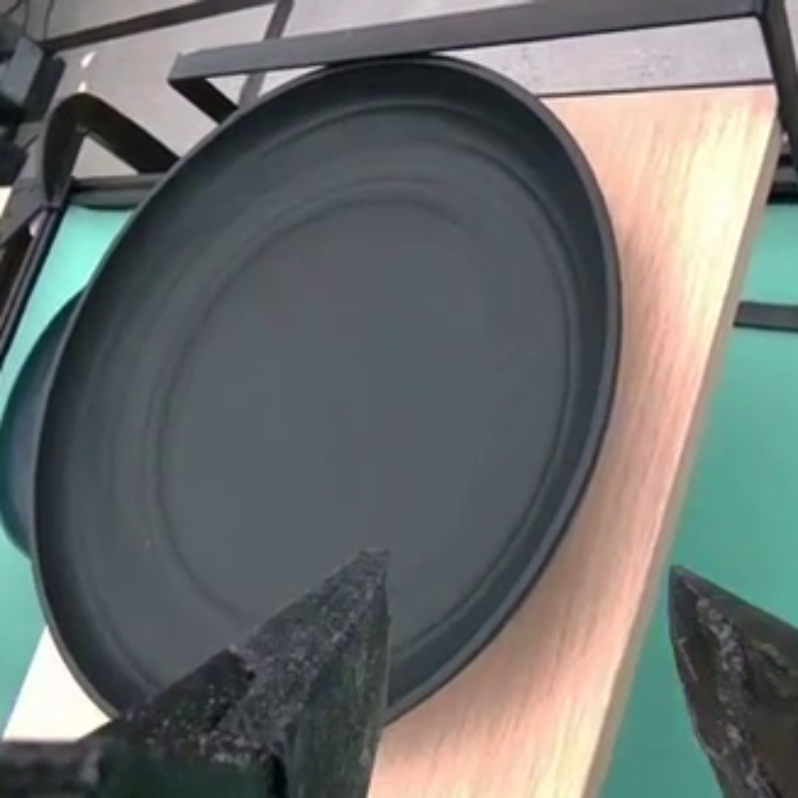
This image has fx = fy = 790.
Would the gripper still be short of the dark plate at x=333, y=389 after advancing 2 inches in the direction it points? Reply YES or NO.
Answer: YES.
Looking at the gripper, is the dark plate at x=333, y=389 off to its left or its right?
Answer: Left.
